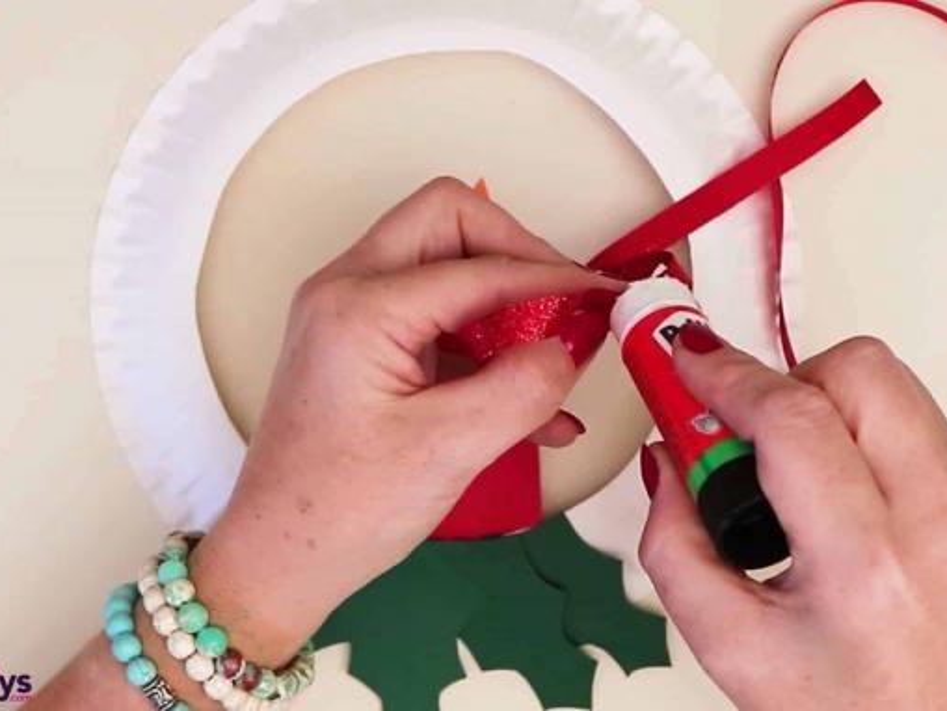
| distance from the black bottle cap at (741, 516) to the red glue tube at (696, 425) | 2.9 cm |
| camera-to-pixel (918, 164) distance | 64.1 cm |
| nearer to lens (the red glue tube at (696, 425) / pixel (127, 466)) | the red glue tube at (696, 425) |
